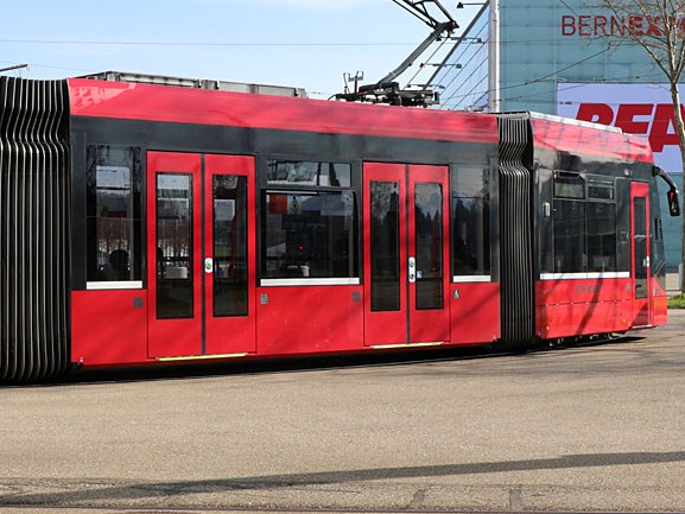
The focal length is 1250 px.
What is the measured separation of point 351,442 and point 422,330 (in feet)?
21.7

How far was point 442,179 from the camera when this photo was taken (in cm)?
1606

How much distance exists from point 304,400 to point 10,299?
3271 millimetres

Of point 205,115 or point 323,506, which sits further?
point 205,115

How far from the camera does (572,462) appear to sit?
841 cm

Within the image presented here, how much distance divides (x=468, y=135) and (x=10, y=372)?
6.82 m

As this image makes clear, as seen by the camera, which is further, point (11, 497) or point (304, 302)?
point (304, 302)

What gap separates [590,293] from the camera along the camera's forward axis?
1824 centimetres

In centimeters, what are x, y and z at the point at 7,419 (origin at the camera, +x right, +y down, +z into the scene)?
(-276, 134, 1031)

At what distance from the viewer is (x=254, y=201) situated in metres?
14.3

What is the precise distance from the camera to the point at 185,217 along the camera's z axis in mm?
13657

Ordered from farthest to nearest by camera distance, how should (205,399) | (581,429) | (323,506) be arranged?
(205,399)
(581,429)
(323,506)

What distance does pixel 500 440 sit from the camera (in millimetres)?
9302

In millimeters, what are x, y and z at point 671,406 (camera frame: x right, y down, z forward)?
(2956, 1344, 11314)

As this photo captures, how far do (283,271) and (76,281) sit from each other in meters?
2.55

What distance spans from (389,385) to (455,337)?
317cm

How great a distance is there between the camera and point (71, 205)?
1301 cm

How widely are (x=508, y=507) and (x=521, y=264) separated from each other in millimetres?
10152

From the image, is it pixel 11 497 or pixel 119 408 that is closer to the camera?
pixel 11 497

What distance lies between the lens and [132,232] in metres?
13.3

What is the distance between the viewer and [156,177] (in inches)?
532

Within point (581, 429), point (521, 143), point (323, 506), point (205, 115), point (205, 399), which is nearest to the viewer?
point (323, 506)

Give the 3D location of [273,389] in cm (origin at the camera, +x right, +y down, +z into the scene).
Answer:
(-70, 135, 1271)
